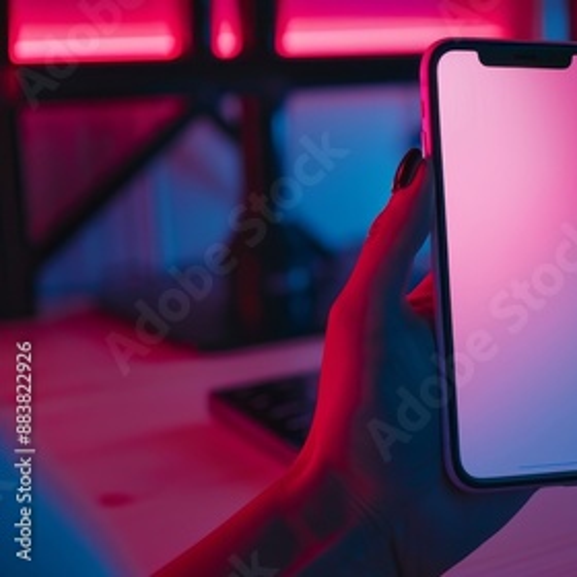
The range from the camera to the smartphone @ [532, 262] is 54.9 cm.
